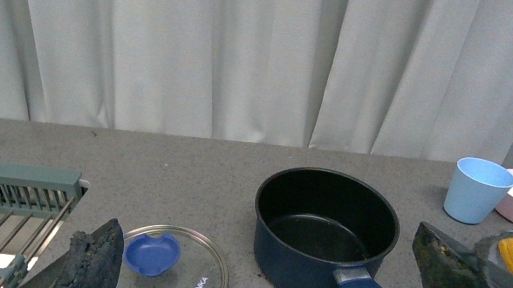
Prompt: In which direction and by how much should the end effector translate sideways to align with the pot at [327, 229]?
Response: right 12.6 cm

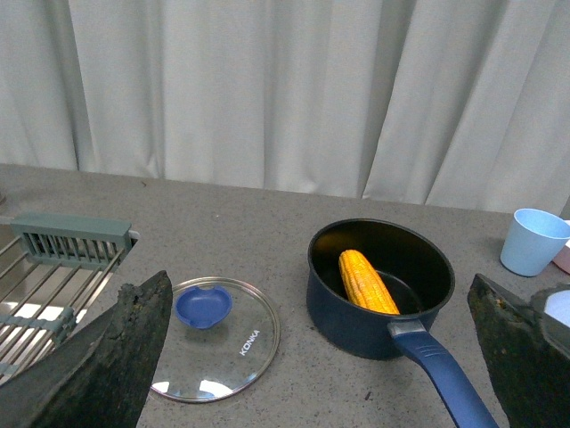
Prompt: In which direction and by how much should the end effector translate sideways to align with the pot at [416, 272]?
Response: right 16.7 cm

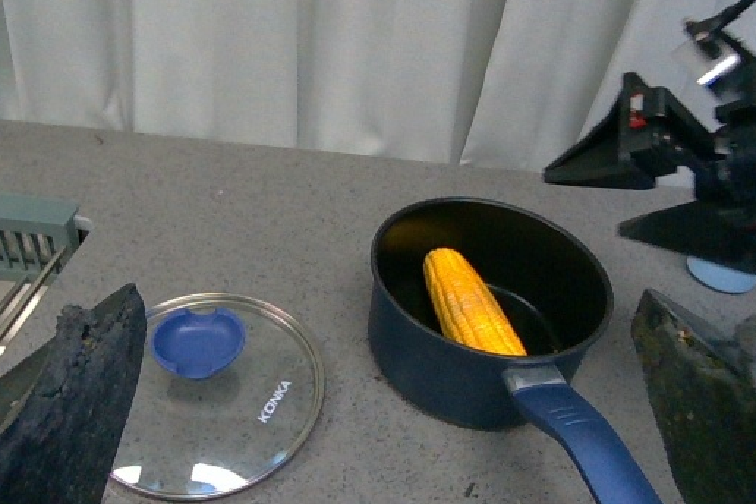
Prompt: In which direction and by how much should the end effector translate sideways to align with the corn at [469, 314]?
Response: right 8.8 cm

